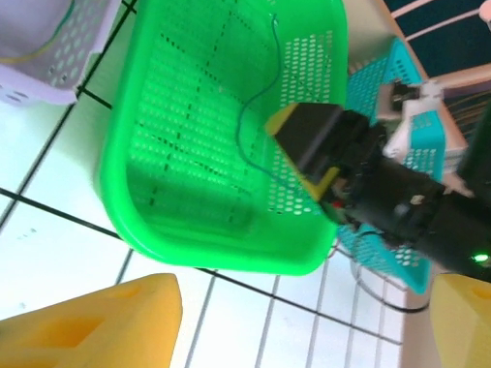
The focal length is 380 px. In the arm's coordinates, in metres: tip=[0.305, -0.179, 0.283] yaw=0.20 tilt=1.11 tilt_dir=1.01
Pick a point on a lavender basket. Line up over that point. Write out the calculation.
Lavender basket: pixel (31, 92)
Spot straight below the gripper: left of the image
Gap right in the image ≈ -0.007 m (as if seen from straight overhead; perspective puts the point's pixel right of the landing spot)
Gap up in the image ≈ 0.096 m
Image right, in the arm's axes = (cos(yaw), sin(yaw)) = (cos(0.20), sin(0.20)) = (0.980, 0.199)
Image up, in the arm's axes = (-sin(yaw), cos(yaw)) = (-0.199, 0.980)
Move = gap right × image right + gap up × image up = -0.007 × (0.980, 0.199) + 0.096 × (-0.199, 0.980) = (-0.026, 0.093) m
Goal = tip + move = (0.305, -0.179) + (-0.026, 0.093) = (0.279, -0.086) m
Distance to move = √((-0.026)² + 0.093²) = 0.097 m
Lined up before moving (within 0.02 m)? 0.097 ≥ 0.02, so no
